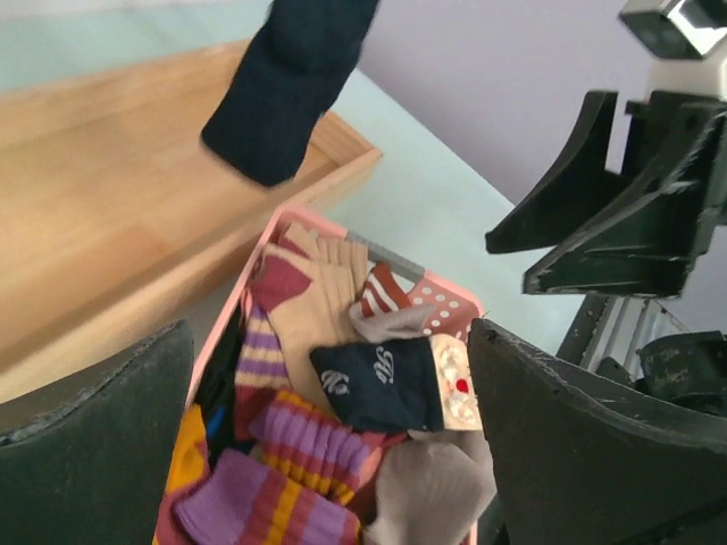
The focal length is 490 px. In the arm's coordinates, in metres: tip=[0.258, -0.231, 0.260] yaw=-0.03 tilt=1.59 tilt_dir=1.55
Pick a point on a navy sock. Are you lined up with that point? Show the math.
Navy sock: pixel (377, 377)
Going straight down, the gripper lands at: (205, 509)
Gap right in the picture: about 0.106 m
Gap up in the picture: about 0.095 m
Picture right, in the arm's axes = (cos(yaw), sin(yaw)) = (cos(-0.03), sin(-0.03)) = (1.000, -0.030)
Picture up, in the arm's axes = (-sin(yaw), cos(yaw)) = (0.030, 1.000)
Move = gap right * picture right + gap up * picture up = 0.106 * (1.000, -0.030) + 0.095 * (0.030, 1.000) = (0.109, 0.092) m
Goal = tip + move = (0.258, -0.231) + (0.109, 0.092) = (0.367, -0.139) m
Length of the move = sqrt(0.109^2 + 0.092^2) = 0.143 m
Lined up (within 0.02 m)? 0.143 >= 0.02, so no
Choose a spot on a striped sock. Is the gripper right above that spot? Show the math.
Striped sock: pixel (314, 449)
Going straight down, the gripper lands at: (205, 509)
Gap right in the picture: about 0.060 m
Gap up in the picture: about 0.037 m
Picture right, in the arm's axes = (cos(yaw), sin(yaw)) = (cos(-0.03), sin(-0.03)) = (1.000, -0.030)
Picture up, in the arm's axes = (-sin(yaw), cos(yaw)) = (0.030, 1.000)
Move = gap right * picture right + gap up * picture up = 0.060 * (1.000, -0.030) + 0.037 * (0.030, 1.000) = (0.061, 0.035) m
Goal = tip + move = (0.258, -0.231) + (0.061, 0.035) = (0.319, -0.196) m
Length of the move = sqrt(0.061^2 + 0.035^2) = 0.070 m
Lined up (within 0.02 m)? 0.070 >= 0.02, so no
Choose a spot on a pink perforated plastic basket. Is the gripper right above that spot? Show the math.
Pink perforated plastic basket: pixel (431, 290)
Going straight down, the gripper lands at: (205, 509)
Gap right in the picture: about 0.169 m
Gap up in the picture: about 0.199 m
Picture right, in the arm's axes = (cos(yaw), sin(yaw)) = (cos(-0.03), sin(-0.03)) = (1.000, -0.030)
Picture up, in the arm's axes = (-sin(yaw), cos(yaw)) = (0.030, 1.000)
Move = gap right * picture right + gap up * picture up = 0.169 * (1.000, -0.030) + 0.199 * (0.030, 1.000) = (0.175, 0.194) m
Goal = tip + move = (0.258, -0.231) + (0.175, 0.194) = (0.433, -0.037) m
Length of the move = sqrt(0.175^2 + 0.194^2) = 0.261 m
Lined up (within 0.02 m)? 0.261 >= 0.02, so no
